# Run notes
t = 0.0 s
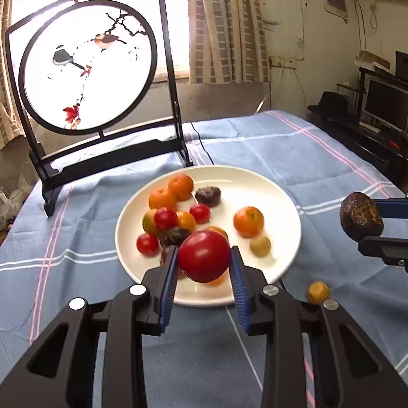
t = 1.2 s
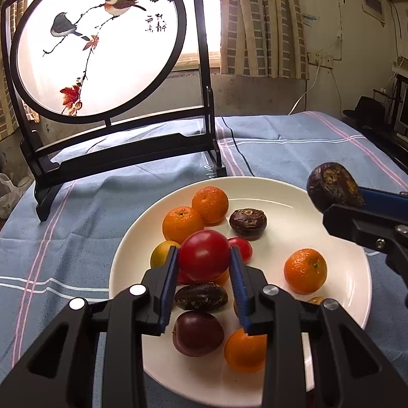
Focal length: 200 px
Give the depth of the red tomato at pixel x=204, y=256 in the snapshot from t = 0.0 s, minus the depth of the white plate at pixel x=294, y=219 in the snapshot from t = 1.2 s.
-5.1 inches.

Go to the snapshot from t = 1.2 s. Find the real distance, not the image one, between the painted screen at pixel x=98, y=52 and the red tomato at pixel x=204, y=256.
About 12.6 inches.

